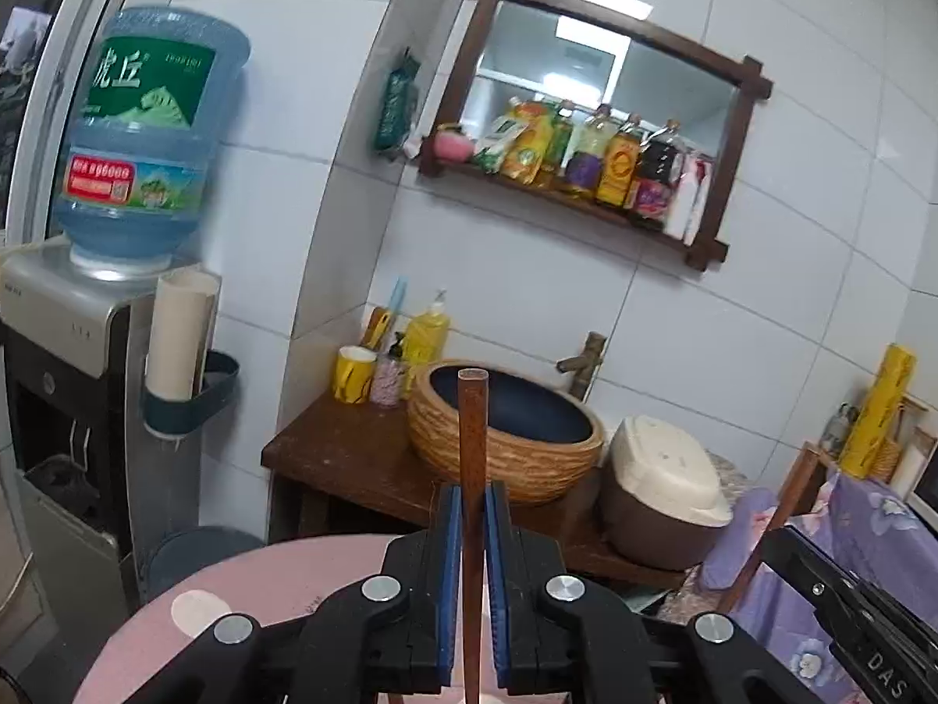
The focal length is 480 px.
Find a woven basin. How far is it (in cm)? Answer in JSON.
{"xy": [539, 457], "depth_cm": 75.1}
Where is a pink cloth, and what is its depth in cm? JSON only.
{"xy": [283, 581], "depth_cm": 50.4}
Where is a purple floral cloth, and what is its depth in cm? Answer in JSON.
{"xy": [860, 520], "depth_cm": 81.2}
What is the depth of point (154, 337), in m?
0.544
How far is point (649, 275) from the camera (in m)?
1.061
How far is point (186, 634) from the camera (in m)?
0.374
